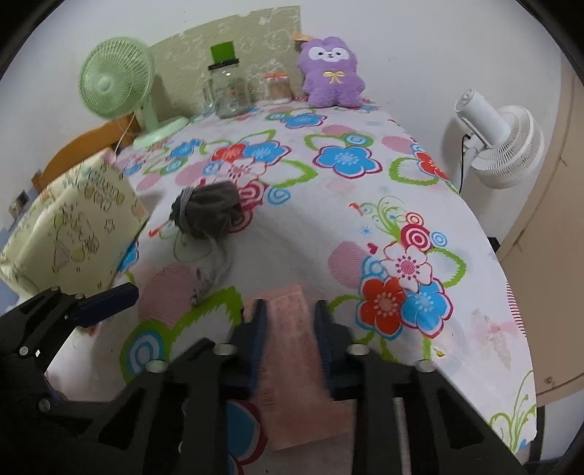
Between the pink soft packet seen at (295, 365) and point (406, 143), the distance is 323 mm.
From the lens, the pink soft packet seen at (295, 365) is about 108 mm away.
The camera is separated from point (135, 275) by 172 mm.
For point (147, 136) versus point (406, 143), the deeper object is point (147, 136).
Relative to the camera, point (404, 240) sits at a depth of 162 mm.
